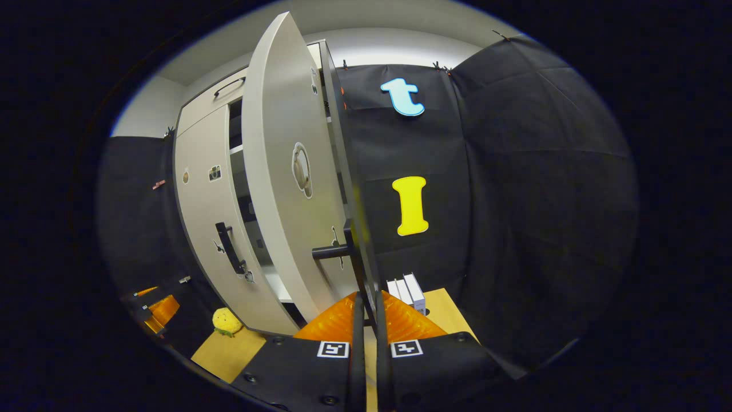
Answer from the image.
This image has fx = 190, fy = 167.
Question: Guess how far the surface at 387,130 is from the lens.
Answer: Looks like 0.678 m.

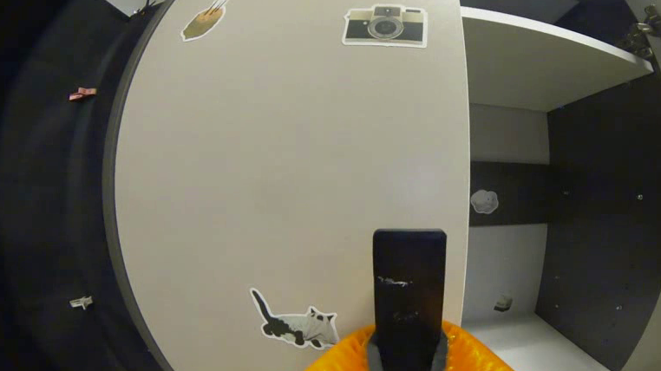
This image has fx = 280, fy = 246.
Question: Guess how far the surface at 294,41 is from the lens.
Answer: Looks like 0.150 m.

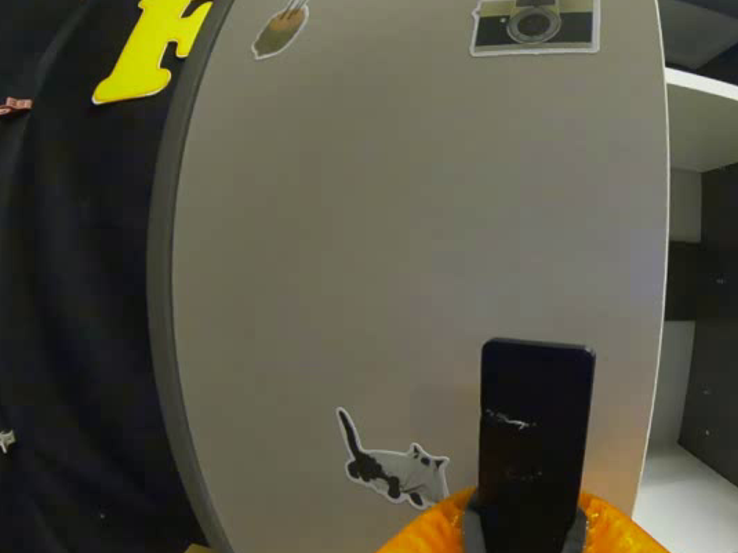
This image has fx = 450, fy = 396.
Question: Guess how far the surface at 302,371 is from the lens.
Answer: Looks like 0.163 m.

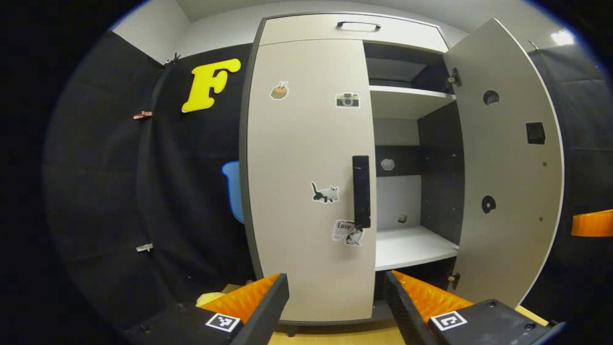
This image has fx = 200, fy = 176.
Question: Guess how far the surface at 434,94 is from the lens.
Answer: Looks like 0.369 m.

